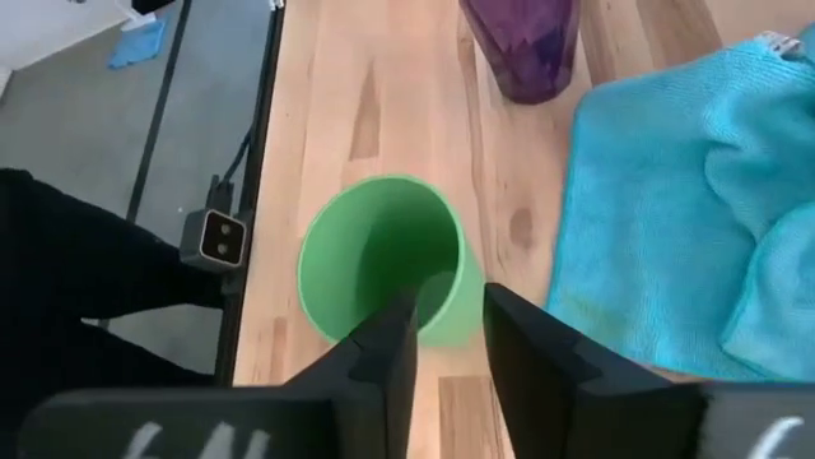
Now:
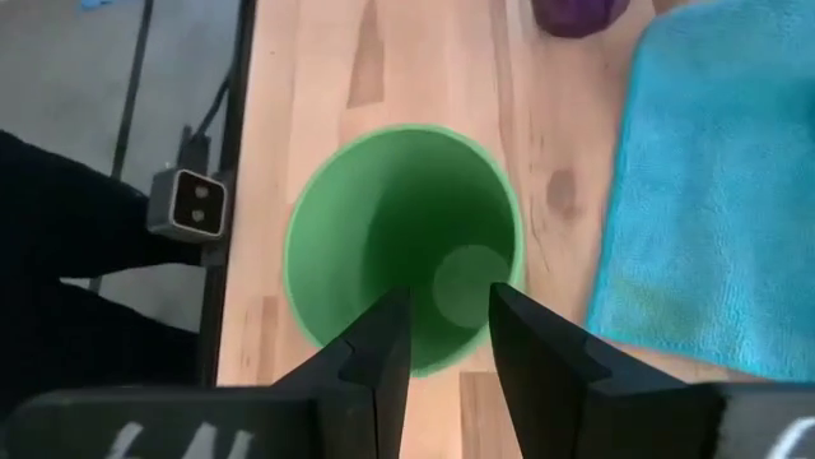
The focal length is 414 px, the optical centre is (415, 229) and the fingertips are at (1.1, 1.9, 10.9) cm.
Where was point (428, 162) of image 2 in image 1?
[409, 203]
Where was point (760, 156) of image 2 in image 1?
[671, 196]
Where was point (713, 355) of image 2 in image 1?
[636, 354]
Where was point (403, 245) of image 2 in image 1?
[390, 268]
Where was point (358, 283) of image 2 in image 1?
[353, 301]
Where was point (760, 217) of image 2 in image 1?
[672, 244]
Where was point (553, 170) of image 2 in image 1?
[514, 209]
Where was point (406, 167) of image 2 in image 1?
[392, 207]
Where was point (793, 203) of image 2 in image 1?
[696, 233]
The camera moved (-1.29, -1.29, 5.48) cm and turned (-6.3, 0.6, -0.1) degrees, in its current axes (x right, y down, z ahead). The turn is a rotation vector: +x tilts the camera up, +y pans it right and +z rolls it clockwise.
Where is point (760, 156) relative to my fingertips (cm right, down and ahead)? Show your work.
Same point in image 1: (671, 196)
Lens distortion: small
Without the rotation = (671, 196) rotated by (6.3, -0.6, 0.1) degrees = (669, 150)
Parallax in x = 669 - 760 = -91 px
Pixels from centre = 669 - 415 = 254 px
Depth = (focal length × move right - pixels from centre × move ahead) / parallax = (414 × (-1.29) - 254 × 5.48) / (-91) = (-534.06 - 1391.92) / (-91) = -1925.98 / (-91) = 21.2 cm
Right of the camera ≈ 18.0 cm
Down from the camera ≈ -3.8 cm
From the fingertips = (right, down, depth) - fingertips = (18.0, -3.8, 21.2) - (1.1, 1.9, 10.9) = (16.9, -5.7, 10.3) cm
Between the fingers? no
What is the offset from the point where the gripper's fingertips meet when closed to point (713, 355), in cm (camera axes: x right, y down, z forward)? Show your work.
Same point in image 1: (636, 354)
Lens distortion: small
Without the rotation = (636, 354) rotated by (6.3, -0.6, 0.1) degrees = (625, 306)
Parallax in x = 625 - 713 = -88 px
Pixels from centre = 625 - 415 = 210 px
Depth = (focal length × move right - pixels from centre × move ahead) / parallax = (414 × (-1.29) - 210 × 5.48) / (-88) = (-534.06 - 1150.8) / (-88) = -1684.86 / (-88) = 19.1 cm
Right of the camera ≈ 14.0 cm
Down from the camera ≈ 5.9 cm
From the fingertips = (right, down, depth) - fingertips = (14.0, 5.9, 19.1) - (1.1, 1.9, 10.9) = (12.9, 4.0, 8.2) cm
Between the fingers? no
